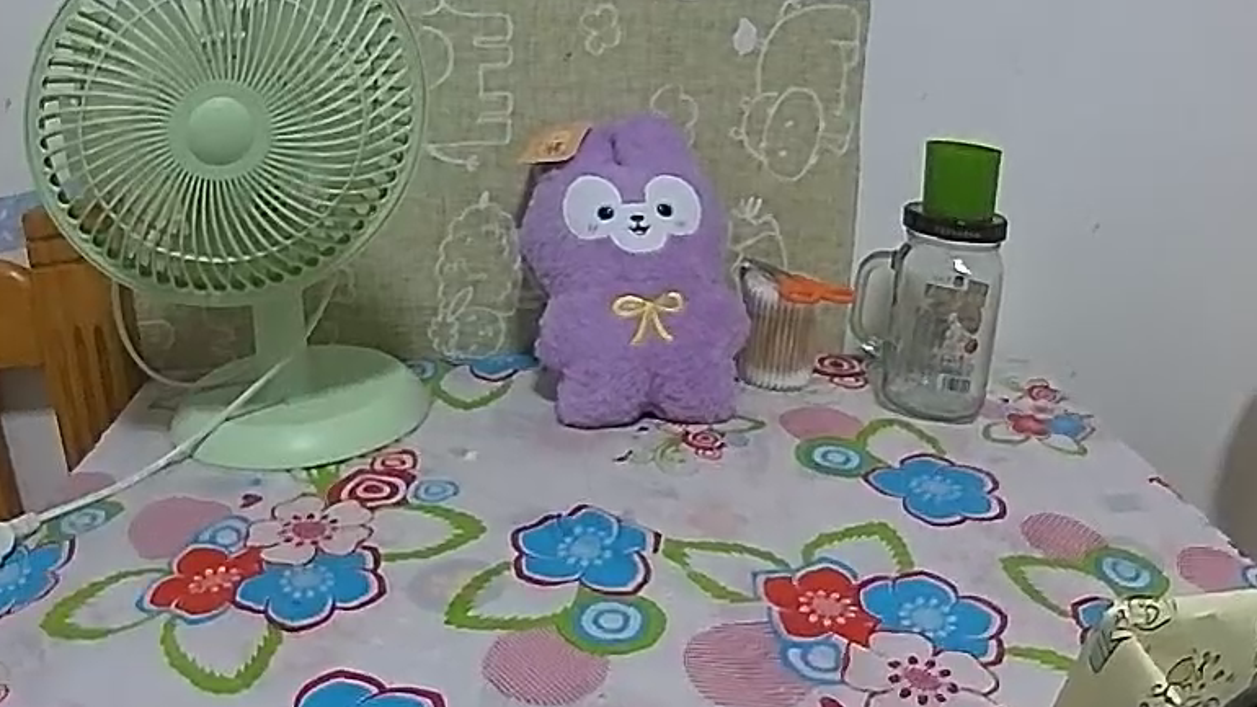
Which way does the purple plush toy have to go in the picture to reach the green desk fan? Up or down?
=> up
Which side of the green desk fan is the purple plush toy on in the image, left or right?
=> right
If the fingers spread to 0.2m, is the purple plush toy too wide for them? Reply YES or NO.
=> NO.
